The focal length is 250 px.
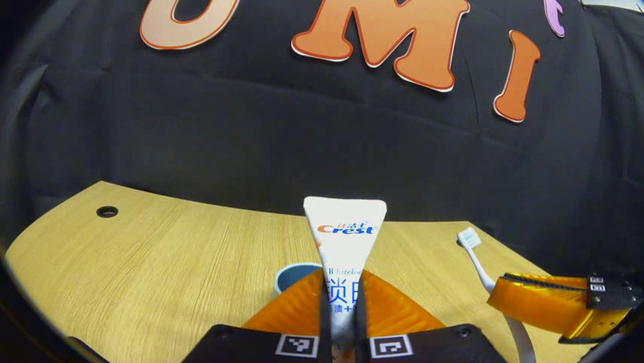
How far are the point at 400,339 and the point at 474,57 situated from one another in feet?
2.13

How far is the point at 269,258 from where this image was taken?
421 millimetres

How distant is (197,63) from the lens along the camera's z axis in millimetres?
397

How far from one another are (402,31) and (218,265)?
2.060 ft

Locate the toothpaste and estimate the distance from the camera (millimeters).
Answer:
(344, 242), 126 millimeters

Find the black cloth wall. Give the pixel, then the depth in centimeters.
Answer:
[307,129], 49.4 centimeters

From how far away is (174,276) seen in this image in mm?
307

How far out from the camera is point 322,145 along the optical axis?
1.686 ft

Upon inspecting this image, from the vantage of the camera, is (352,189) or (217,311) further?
(352,189)

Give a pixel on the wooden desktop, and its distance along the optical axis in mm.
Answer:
(172, 265), 329 mm

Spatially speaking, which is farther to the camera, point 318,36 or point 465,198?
point 465,198

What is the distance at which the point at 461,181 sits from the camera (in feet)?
1.97

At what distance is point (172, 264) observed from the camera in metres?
0.33

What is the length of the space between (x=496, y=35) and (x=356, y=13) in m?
0.40

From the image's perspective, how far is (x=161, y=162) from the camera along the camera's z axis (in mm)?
492

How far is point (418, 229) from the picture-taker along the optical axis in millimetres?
605

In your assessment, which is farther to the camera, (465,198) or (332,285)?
(465,198)

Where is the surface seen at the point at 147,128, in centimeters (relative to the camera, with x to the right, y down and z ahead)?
(-41.4, -12.9, 44.8)

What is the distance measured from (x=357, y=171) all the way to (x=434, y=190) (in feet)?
0.77

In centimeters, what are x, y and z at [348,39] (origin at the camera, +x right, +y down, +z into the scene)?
(4.9, -32.0, 40.4)
